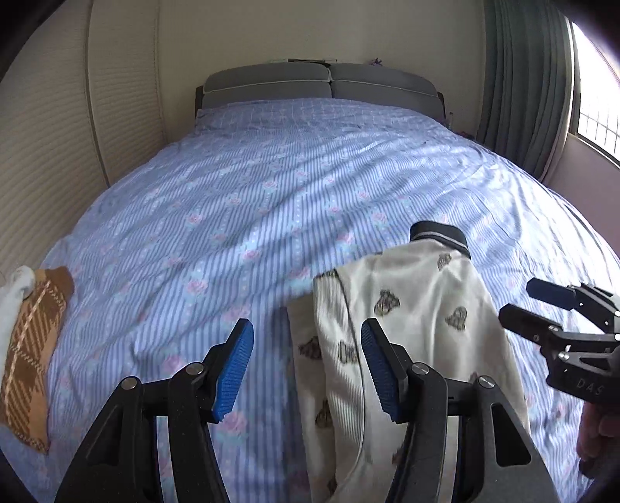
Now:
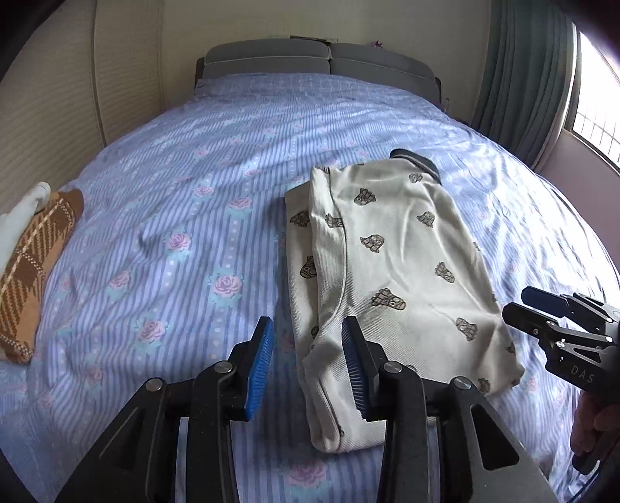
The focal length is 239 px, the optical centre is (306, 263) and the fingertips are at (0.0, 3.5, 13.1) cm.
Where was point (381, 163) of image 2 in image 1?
[402, 249]
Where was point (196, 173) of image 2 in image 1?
[188, 251]
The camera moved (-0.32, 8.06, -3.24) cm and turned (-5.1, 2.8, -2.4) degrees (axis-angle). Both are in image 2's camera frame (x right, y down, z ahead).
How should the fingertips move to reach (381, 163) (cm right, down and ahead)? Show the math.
In image 1: (402, 249)
Lens distortion: too large to triangulate
Depth ≈ 22.7 cm
Right of the camera ≈ 7.9 cm
Down from the camera ≈ -10.5 cm
Offset = (right, down, depth) − fingertips = (7.9, -10.5, 22.7) − (0.0, 3.5, 13.1) = (7.9, -14.0, 9.6) cm
Between the fingers? no
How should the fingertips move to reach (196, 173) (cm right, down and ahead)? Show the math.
In image 1: (188, 251)
Lens distortion: too large to triangulate
Depth ≈ 27.9 cm
Right of the camera ≈ -14.8 cm
Down from the camera ≈ -12.0 cm
Offset = (right, down, depth) − fingertips = (-14.8, -12.0, 27.9) − (0.0, 3.5, 13.1) = (-14.8, -15.5, 14.8) cm
Between the fingers? no
